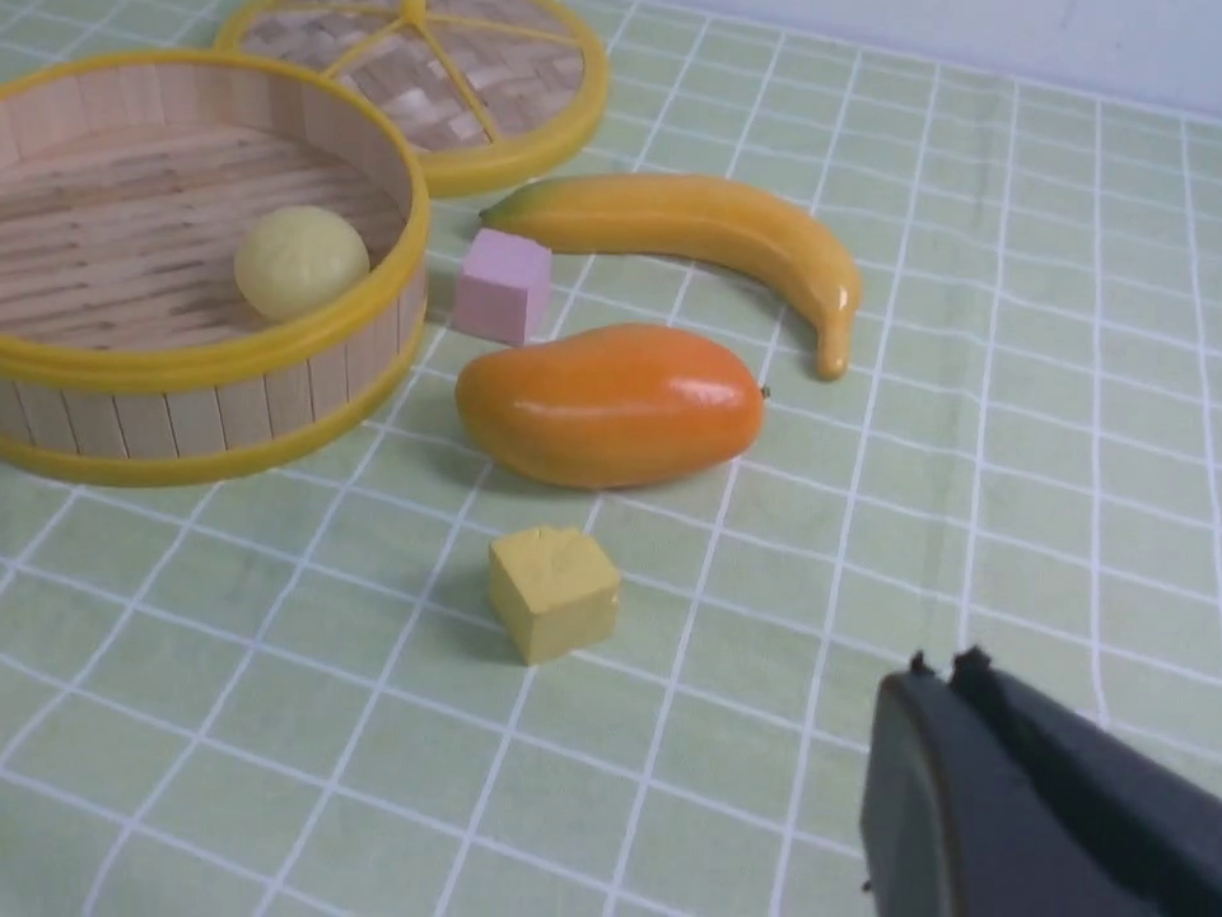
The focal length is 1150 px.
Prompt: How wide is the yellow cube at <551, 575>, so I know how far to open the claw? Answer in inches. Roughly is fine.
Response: About 2in.

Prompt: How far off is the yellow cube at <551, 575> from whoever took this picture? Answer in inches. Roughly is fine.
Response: Roughly 16in from the viewpoint.

